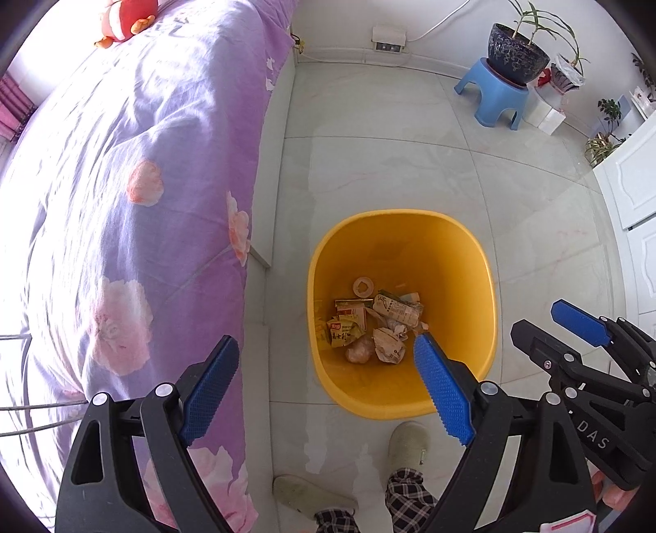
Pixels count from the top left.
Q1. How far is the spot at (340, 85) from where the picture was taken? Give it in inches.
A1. 32.0 inches.

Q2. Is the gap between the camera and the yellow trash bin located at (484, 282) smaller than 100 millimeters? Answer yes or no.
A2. No.

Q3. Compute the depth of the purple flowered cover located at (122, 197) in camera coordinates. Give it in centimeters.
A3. 15.5 centimeters.

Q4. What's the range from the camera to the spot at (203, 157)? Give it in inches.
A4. 7.9 inches.

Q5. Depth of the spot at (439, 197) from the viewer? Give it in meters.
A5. 0.684 meters.

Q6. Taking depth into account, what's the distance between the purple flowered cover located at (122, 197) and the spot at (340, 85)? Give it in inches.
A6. 38.1 inches.

